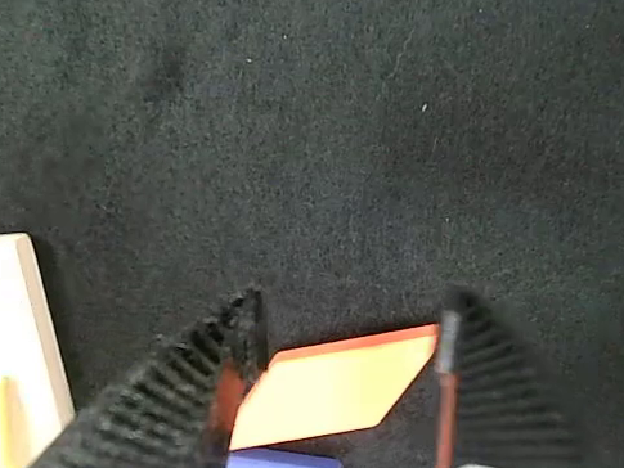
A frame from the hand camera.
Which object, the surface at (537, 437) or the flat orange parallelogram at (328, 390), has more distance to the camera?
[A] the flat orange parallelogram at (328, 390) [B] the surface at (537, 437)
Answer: [A] the flat orange parallelogram at (328, 390)
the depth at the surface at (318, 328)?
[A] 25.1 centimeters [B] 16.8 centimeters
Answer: [B] 16.8 centimeters
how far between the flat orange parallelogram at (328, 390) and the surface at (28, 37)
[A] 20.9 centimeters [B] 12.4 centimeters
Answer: [B] 12.4 centimeters
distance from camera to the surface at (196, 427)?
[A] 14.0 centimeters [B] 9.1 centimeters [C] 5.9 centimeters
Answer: [B] 9.1 centimeters
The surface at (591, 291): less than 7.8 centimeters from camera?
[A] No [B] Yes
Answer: [A] No
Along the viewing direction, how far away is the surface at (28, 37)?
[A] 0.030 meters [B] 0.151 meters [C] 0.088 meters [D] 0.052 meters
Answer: [B] 0.151 meters
